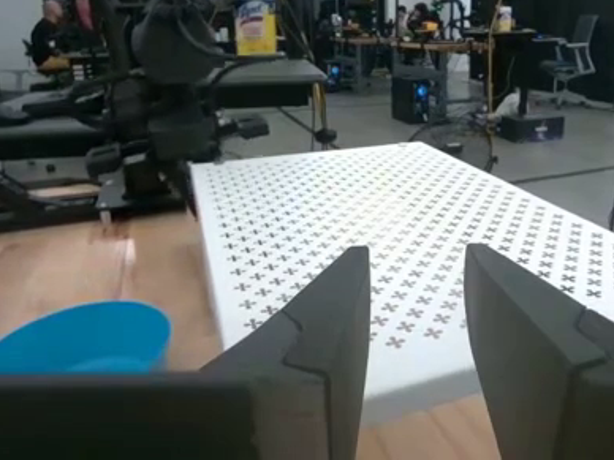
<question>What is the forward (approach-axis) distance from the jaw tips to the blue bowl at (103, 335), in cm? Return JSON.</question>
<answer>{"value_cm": 23.1}</answer>
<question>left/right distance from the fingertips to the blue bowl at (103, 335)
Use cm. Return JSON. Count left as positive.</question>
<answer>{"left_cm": 21.9}</answer>
